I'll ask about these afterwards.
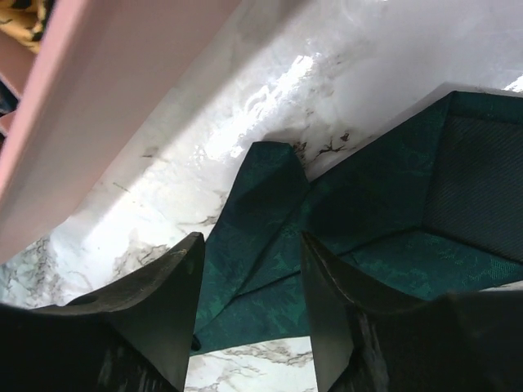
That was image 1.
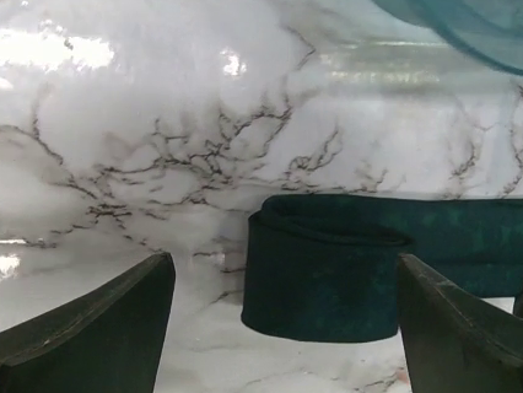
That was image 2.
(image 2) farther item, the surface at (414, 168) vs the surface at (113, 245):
The surface at (414, 168)
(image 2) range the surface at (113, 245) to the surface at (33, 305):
4 centimeters
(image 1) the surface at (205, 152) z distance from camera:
16 centimeters
